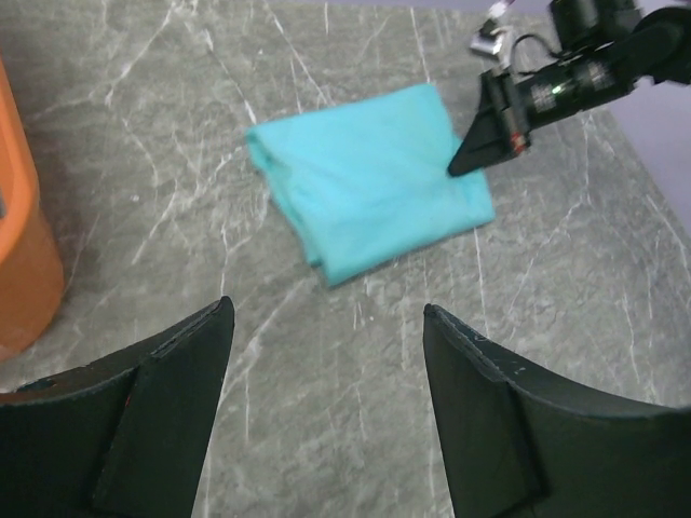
* **Euclidean the t-shirt located at (367, 177)–point (368, 41):** 25.1 centimetres
* **the t-shirt located at (367, 177) camera depth:** 46.9 centimetres
* **Distance (point (168, 99), point (213, 223)):** 15.4 centimetres
* **point (531, 399) to point (251, 174) straight line:** 41.7 centimetres
* **point (263, 21) to point (57, 268) straight line:** 40.6 centimetres
* **nearer to lens (point (531, 399) / point (368, 41)):** Point (531, 399)
* **sensor-to-point (168, 99) distance:** 45.0 centimetres
